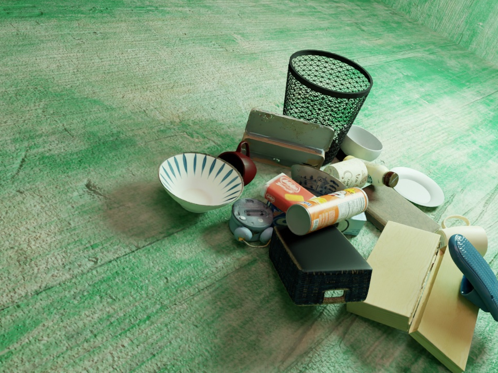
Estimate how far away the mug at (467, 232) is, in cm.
116.5
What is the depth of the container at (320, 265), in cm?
90.9
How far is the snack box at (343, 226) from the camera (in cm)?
107.9
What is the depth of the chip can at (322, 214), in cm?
98.7
